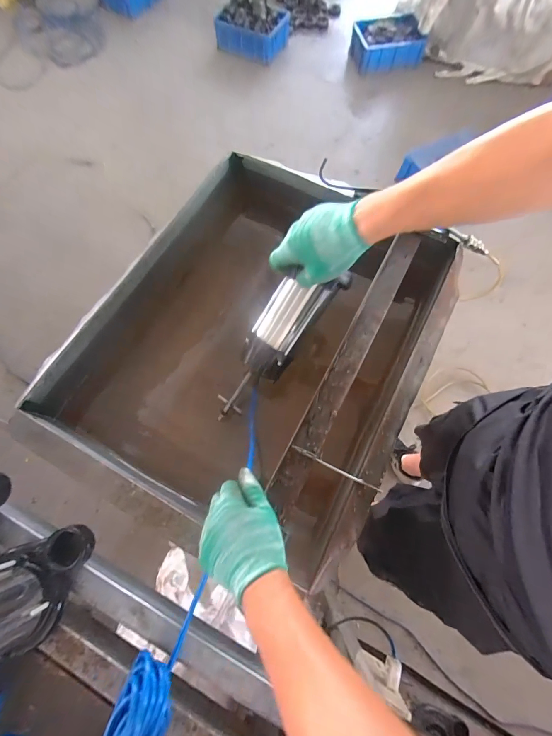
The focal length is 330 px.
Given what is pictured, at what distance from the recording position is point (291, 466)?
0.519 metres

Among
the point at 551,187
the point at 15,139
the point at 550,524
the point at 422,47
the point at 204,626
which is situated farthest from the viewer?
the point at 422,47

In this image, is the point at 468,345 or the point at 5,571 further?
the point at 468,345

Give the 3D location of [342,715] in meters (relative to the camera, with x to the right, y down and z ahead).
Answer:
(0.051, 0.263, 0.247)

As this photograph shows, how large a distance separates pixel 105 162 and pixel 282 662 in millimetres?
1997

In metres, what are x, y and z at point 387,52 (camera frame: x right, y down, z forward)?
(0.584, -1.650, 1.712)

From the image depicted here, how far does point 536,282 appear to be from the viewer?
1411 millimetres

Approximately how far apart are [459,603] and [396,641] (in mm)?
870

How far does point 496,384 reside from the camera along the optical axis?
1.502 meters

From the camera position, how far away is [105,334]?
2.399 ft

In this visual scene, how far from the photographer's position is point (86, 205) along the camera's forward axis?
161.1 centimetres

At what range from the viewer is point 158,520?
49.2 cm

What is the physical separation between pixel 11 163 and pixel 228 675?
6.478 feet

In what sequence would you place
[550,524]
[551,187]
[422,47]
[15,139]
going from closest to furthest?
[550,524], [551,187], [15,139], [422,47]

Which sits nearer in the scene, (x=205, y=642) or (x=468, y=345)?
(x=205, y=642)

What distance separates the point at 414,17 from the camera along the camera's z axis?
1682mm

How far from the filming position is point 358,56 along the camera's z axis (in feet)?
5.728

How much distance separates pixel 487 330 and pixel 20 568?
67.73 inches

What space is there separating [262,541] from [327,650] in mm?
115

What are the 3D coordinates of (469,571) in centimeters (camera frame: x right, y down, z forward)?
(24.9, 26.2, 42.1)

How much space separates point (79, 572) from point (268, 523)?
0.974 ft

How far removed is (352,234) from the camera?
38.2 centimetres

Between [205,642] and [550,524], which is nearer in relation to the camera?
[550,524]
